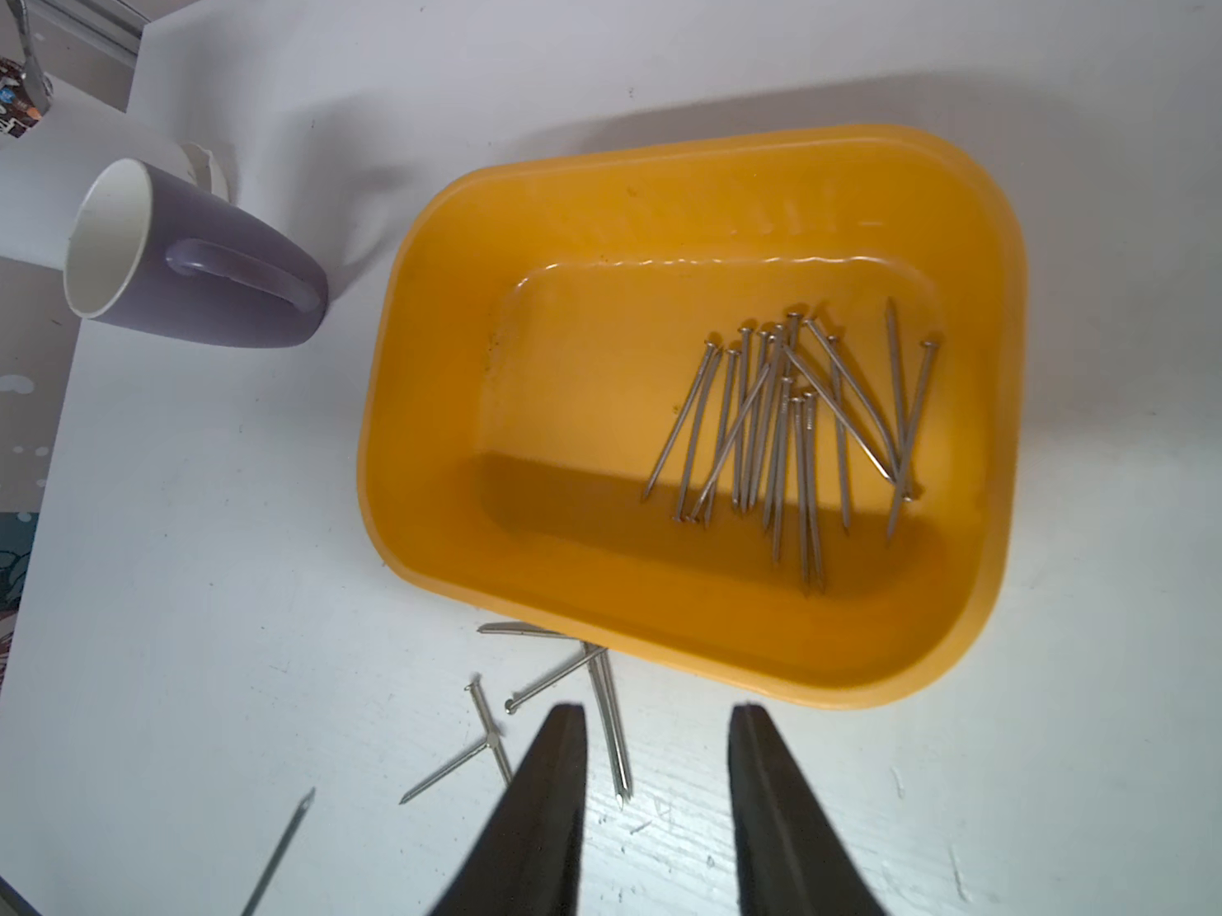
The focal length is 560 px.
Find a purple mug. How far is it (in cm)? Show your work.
Position in the image: (176, 265)
Opposite edges: (183, 338), (215, 197)
Size in the image = sqrt((215 - 183)^2 + (338 - 197)^2) = 145 px
Real size: about 7.3 cm
Distance from the camera = focal length * real size / size in the image = 560 * 7.3 / 145 = 28.2 cm
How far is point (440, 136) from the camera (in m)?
0.343
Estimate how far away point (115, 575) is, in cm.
42.0
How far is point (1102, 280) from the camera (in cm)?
19.7
